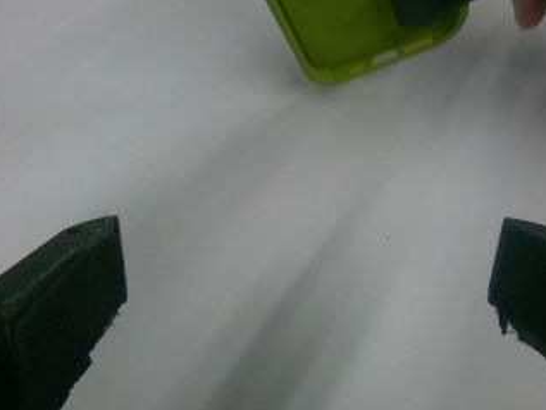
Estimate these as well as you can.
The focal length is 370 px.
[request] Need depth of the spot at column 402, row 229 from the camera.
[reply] I'd say 17.5 cm.
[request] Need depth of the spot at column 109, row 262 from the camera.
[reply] I'd say 7.8 cm.
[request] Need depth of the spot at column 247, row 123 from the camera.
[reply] I'd say 19.2 cm.
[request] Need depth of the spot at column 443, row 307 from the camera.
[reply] I'd say 16.1 cm.
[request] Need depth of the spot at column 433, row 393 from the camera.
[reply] I'd say 14.6 cm.
